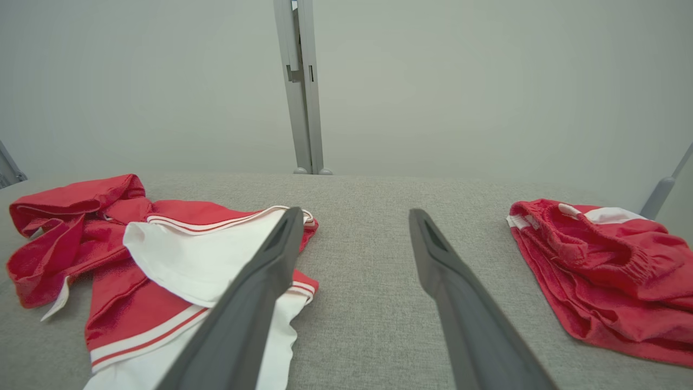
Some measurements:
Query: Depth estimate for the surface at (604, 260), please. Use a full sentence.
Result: The distance from the camera to the surface at (604, 260) is 208 mm.
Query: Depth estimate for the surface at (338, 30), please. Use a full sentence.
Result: The distance from the camera to the surface at (338, 30) is 578 mm.
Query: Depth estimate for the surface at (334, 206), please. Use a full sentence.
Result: The distance from the camera to the surface at (334, 206) is 341 mm.
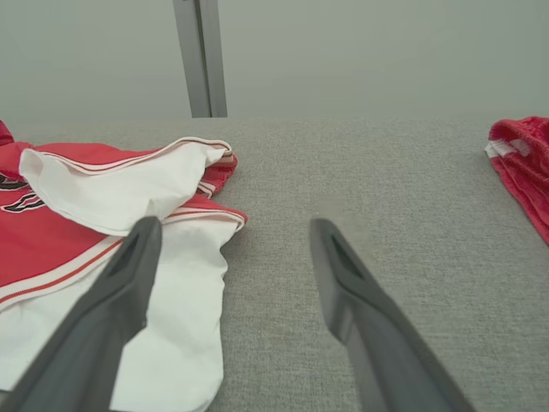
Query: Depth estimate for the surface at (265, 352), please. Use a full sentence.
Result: The distance from the camera to the surface at (265, 352) is 194 mm.
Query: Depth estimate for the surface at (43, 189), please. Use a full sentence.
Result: The distance from the camera to the surface at (43, 189) is 216 mm.
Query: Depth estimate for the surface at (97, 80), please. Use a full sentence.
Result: The distance from the camera to the surface at (97, 80) is 714 mm.
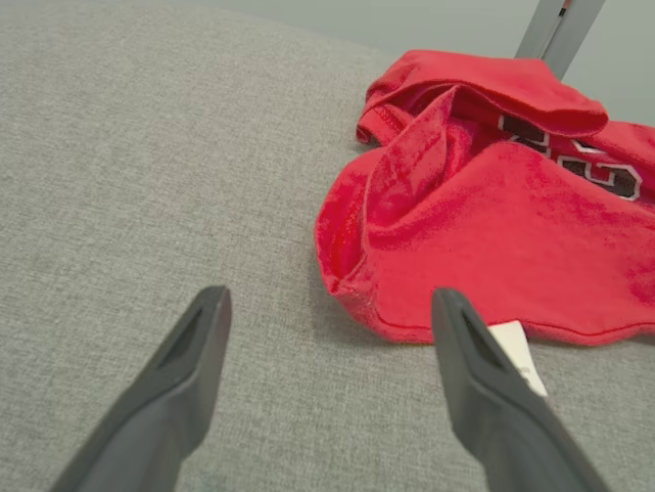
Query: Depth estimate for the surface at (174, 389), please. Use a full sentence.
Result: The distance from the camera to the surface at (174, 389) is 77 mm.
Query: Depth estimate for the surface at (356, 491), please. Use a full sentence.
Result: The distance from the camera to the surface at (356, 491) is 147 mm.
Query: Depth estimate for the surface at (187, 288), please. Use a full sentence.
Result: The distance from the camera to the surface at (187, 288) is 183 mm.
